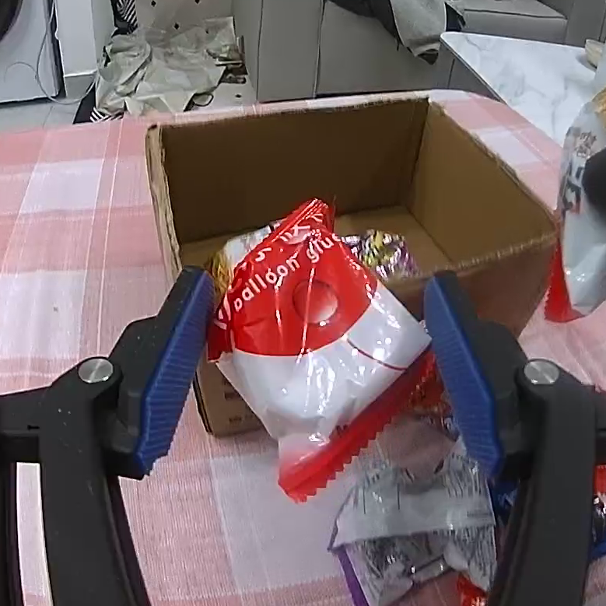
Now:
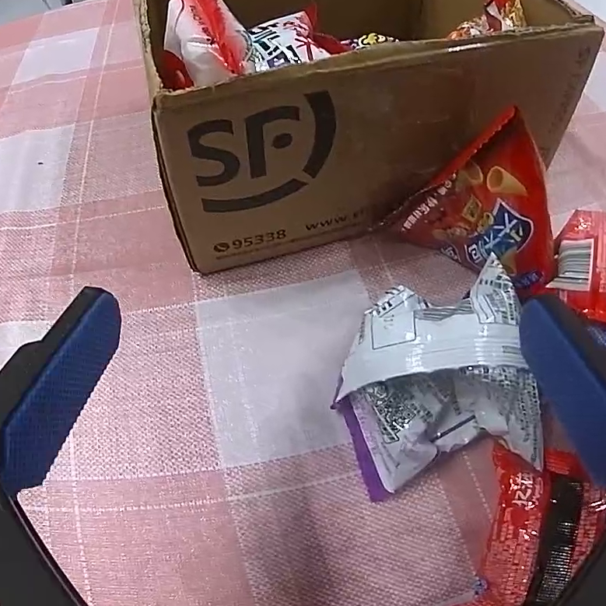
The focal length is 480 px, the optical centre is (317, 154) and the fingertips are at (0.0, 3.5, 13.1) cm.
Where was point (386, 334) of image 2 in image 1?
[375, 502]
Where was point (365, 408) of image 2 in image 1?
[356, 553]
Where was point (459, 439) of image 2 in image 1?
[430, 573]
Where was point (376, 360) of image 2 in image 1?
[367, 521]
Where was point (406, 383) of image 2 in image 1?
[390, 539]
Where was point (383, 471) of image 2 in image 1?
[369, 598]
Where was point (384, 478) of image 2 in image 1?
[371, 602]
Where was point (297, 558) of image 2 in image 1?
out of view
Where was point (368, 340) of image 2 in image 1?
[360, 505]
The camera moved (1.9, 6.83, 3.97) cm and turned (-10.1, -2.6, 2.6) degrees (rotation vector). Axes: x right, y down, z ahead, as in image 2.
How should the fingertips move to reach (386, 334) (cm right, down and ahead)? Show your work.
Same point in image 1: (375, 502)
Lens distortion: too large to triangulate
Depth ~ 18.6 cm
Right of the camera ~ 2.8 cm
Down from the camera ~ 7.4 cm
From the fingertips = (right, down, depth) - fingertips = (2.8, 7.4, 18.6) - (0.0, 3.5, 13.1) = (2.8, 3.9, 5.5) cm
Between the fingers? no
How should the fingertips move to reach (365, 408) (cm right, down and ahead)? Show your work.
Same point in image 1: (356, 553)
Lens distortion: too large to triangulate
Depth ~ 19.1 cm
Right of the camera ~ 2.1 cm
Down from the camera ~ 11.3 cm
From the fingertips = (right, down, depth) - fingertips = (2.1, 11.3, 19.1) - (0.0, 3.5, 13.1) = (2.1, 7.8, 6.0) cm
Between the fingers? no
